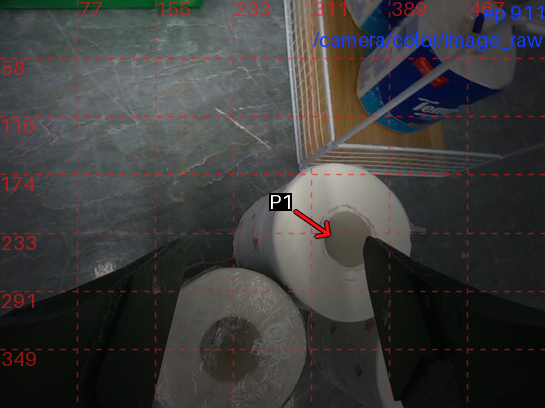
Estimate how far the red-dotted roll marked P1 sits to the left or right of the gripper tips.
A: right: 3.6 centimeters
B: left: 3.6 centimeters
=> A
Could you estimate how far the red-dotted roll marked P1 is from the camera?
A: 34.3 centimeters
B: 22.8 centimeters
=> B
